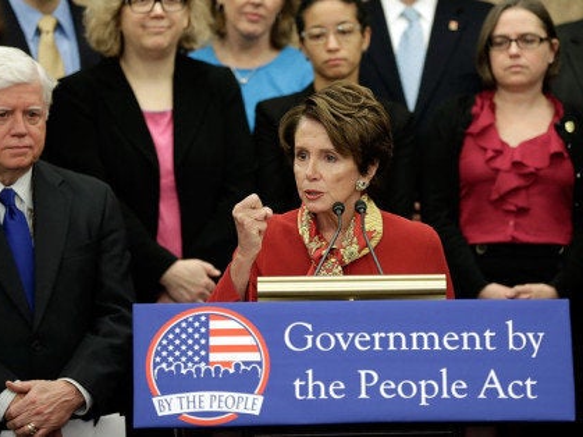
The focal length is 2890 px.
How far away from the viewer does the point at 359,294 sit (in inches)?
299

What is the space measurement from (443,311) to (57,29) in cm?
595

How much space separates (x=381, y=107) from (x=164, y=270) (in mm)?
2265

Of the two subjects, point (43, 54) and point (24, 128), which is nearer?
point (24, 128)

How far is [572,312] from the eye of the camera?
12071 millimetres

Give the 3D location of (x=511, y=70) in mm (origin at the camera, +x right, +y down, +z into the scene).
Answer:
(922, -621, 12129)

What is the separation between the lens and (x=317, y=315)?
7375 mm

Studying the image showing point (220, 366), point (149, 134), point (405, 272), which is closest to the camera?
point (220, 366)

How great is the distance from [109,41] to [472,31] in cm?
195

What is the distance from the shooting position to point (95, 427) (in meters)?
9.31

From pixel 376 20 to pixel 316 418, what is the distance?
6148 mm

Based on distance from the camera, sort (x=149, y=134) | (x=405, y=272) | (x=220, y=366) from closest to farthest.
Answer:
(x=220, y=366), (x=405, y=272), (x=149, y=134)

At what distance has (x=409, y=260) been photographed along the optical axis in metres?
9.14

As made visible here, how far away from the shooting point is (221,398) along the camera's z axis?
7.29m

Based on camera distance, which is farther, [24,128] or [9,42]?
[9,42]

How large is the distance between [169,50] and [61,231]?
2462 millimetres

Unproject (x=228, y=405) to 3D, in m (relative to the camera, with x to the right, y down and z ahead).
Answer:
(-0.16, 0.47, 7.27)

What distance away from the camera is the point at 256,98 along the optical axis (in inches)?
506

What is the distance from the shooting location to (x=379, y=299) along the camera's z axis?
7.58m

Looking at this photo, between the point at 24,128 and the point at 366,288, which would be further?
the point at 24,128

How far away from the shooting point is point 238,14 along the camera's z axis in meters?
12.9

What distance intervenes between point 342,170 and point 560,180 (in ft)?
9.91

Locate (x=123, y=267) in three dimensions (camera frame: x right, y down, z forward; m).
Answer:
(-0.58, 0.17, 9.98)
